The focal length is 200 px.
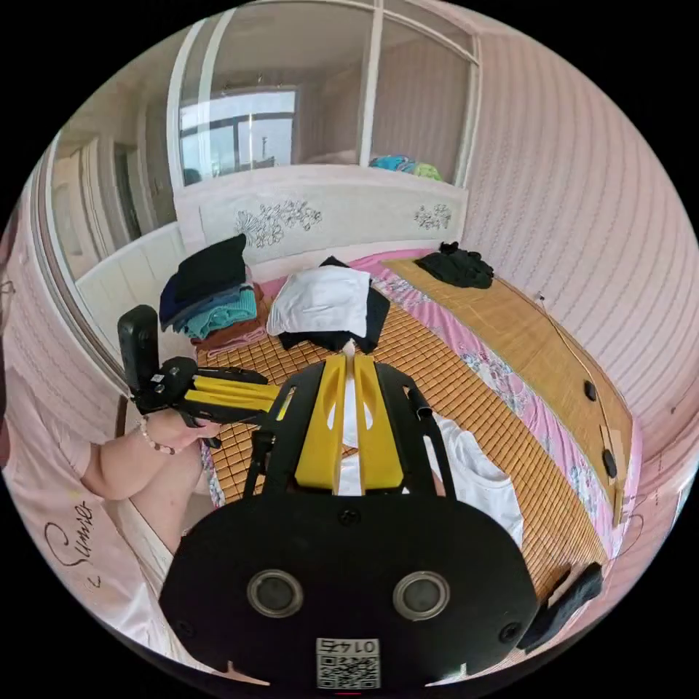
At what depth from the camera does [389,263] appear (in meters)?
1.151

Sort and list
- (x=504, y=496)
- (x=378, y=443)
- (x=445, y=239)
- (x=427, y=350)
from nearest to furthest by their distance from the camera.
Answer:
(x=378, y=443) < (x=504, y=496) < (x=427, y=350) < (x=445, y=239)

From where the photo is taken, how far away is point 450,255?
1.174 metres

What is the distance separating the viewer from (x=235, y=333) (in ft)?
2.065

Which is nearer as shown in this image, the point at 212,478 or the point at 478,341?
the point at 212,478

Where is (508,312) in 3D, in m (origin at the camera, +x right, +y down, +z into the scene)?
(0.906, -0.247, 0.945)

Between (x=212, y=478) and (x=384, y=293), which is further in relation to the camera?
(x=384, y=293)

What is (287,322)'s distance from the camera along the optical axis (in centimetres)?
61.2

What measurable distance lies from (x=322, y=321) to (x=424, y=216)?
1147 millimetres

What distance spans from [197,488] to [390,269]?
1.302 metres

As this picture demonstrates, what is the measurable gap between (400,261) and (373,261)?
0.180 meters

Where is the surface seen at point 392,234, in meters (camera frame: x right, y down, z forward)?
(0.261, -0.756, 1.119)

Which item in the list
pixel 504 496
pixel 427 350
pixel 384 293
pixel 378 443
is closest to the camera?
pixel 378 443

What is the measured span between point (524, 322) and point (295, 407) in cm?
133.3

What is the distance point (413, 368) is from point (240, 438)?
56.3cm

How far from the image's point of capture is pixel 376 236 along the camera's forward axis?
108.1 centimetres

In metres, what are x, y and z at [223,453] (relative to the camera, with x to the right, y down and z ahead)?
(-0.331, 0.253, 0.435)

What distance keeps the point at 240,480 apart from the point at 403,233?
145.5 centimetres

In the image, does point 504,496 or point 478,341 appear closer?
point 504,496

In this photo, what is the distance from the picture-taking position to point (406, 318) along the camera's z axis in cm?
82.4

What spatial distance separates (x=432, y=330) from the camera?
792 millimetres

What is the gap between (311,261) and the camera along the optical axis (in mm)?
1001

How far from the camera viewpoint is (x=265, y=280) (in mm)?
938
